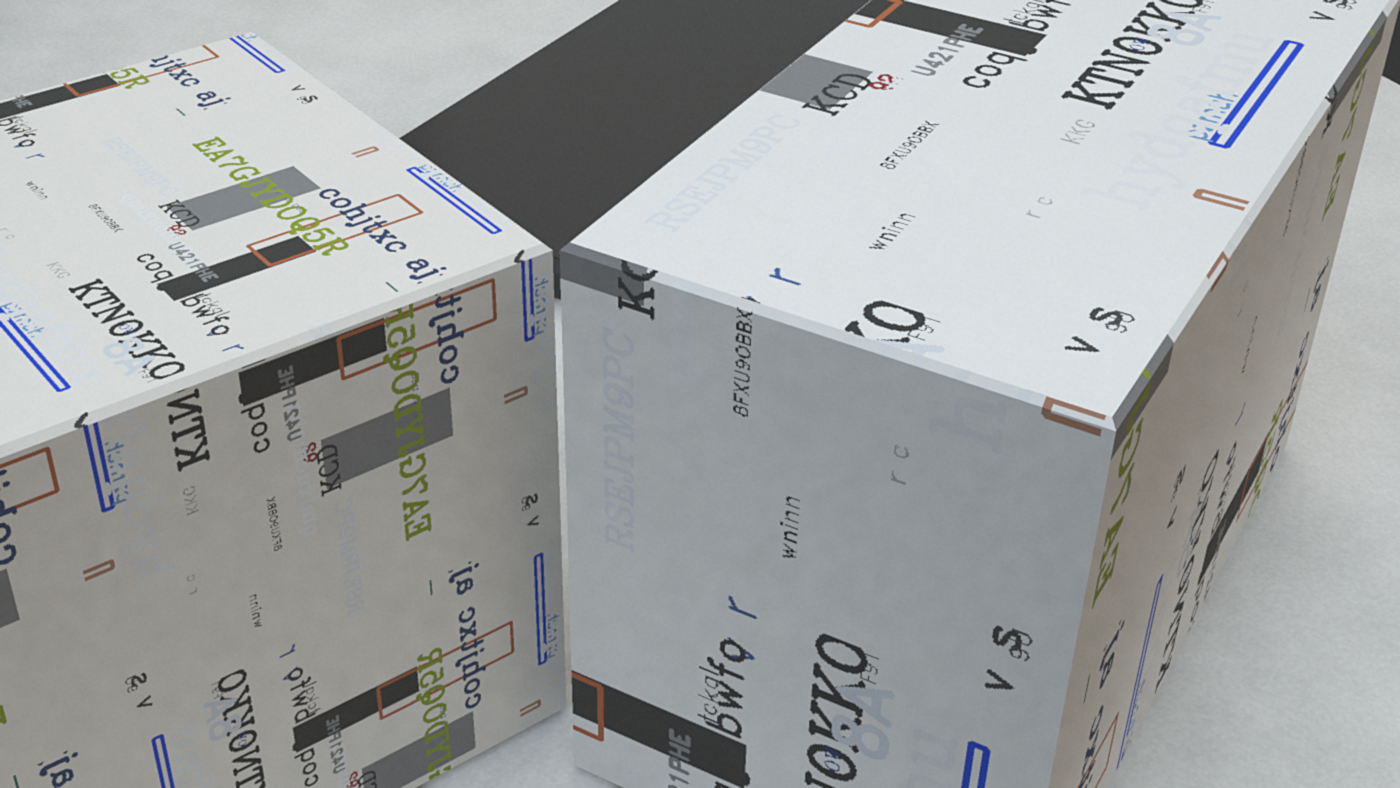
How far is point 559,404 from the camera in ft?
0.994

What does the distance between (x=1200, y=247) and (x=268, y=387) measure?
0.322 feet

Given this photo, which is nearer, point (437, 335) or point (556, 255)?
point (437, 335)

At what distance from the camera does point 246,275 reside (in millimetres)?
197

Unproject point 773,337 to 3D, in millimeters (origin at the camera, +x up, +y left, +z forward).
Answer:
(6, -7, 184)

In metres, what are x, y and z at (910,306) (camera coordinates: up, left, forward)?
(0.009, -0.021, 0.184)

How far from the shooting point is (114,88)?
233 millimetres

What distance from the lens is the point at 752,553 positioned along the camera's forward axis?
0.659 feet

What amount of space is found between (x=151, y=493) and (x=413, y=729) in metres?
0.057

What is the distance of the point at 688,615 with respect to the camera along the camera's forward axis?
211mm

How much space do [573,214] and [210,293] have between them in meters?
0.147

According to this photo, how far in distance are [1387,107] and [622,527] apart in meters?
0.257

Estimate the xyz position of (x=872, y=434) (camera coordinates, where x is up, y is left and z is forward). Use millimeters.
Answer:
(-4, -17, 184)

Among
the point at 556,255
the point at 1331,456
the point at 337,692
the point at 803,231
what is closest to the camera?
the point at 803,231

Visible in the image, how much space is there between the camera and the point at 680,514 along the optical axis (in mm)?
204

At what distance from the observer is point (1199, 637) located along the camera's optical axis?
26.1cm

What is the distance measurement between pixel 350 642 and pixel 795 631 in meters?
0.052

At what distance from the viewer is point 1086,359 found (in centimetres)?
17.7

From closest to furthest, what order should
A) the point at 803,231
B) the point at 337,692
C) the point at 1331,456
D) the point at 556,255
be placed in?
the point at 803,231
the point at 337,692
the point at 1331,456
the point at 556,255

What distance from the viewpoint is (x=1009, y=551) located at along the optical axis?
0.598ft

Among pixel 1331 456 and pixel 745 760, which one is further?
pixel 1331 456

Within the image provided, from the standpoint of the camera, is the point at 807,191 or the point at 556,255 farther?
the point at 556,255

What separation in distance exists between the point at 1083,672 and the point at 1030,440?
33mm
